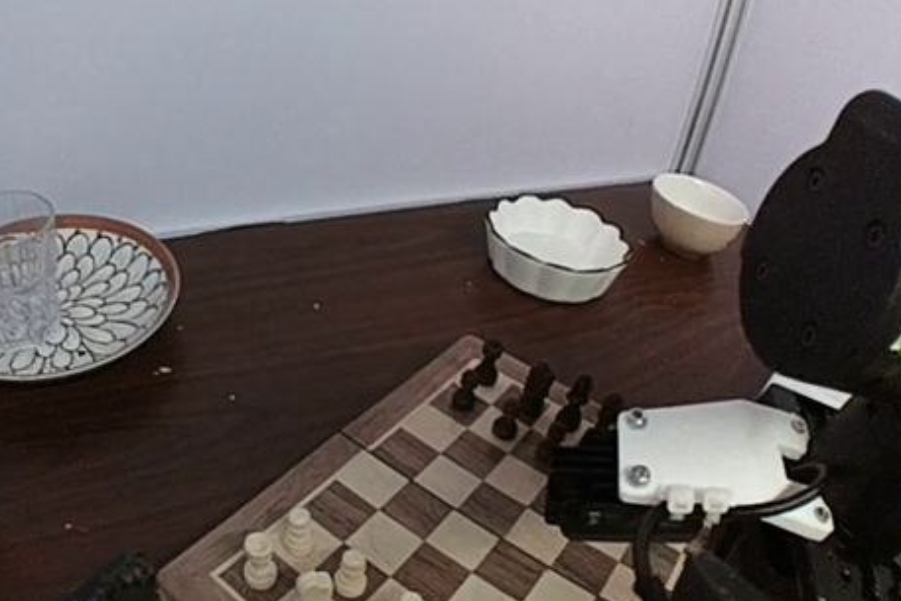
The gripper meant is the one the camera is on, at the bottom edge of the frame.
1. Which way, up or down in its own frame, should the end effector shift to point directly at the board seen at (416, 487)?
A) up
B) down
B)
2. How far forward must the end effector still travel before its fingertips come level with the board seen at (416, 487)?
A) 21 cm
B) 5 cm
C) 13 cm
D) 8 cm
A)
